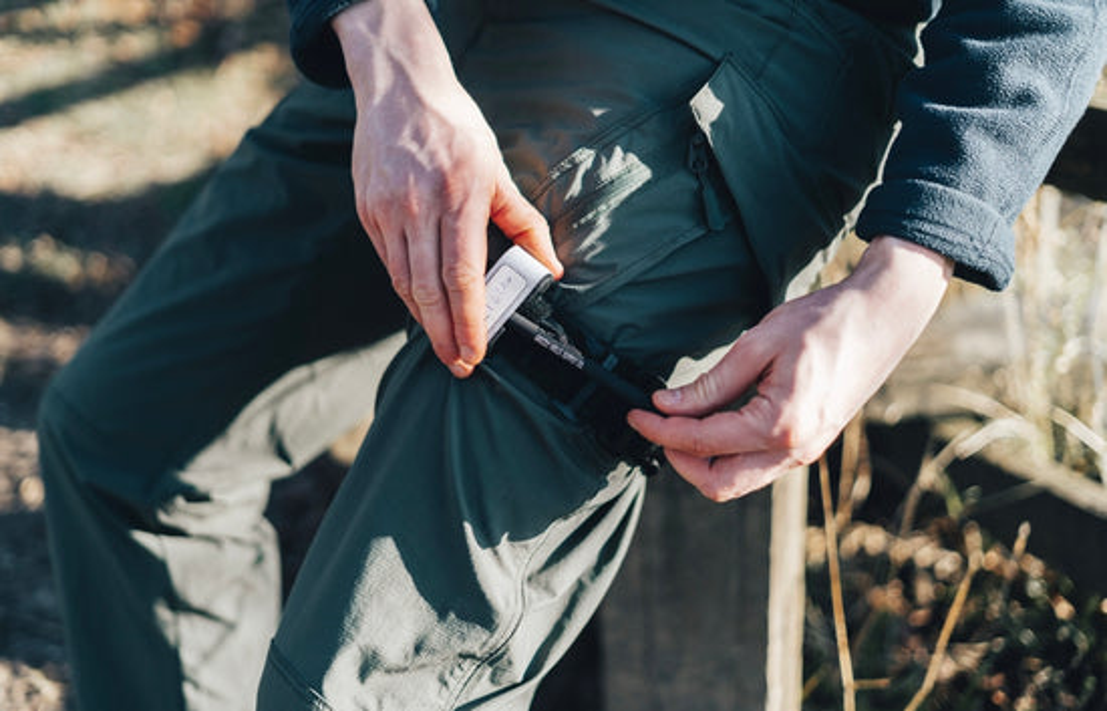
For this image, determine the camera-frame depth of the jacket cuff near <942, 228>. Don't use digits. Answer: eighty-five centimetres
